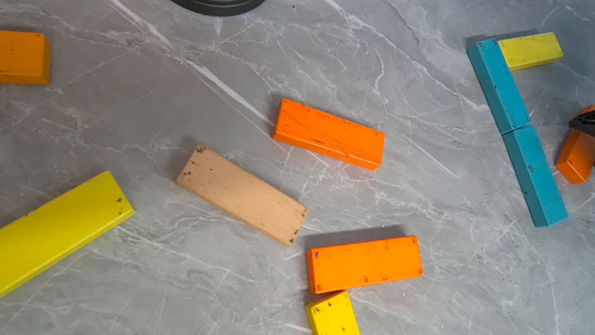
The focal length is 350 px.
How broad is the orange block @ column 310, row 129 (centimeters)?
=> 3.1 cm
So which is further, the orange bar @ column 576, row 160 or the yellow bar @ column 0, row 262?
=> the orange bar
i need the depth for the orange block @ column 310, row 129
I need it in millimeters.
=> 272 mm
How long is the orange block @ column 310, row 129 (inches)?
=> 3.5 in
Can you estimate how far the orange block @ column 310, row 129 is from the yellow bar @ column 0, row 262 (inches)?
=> 7.9 in
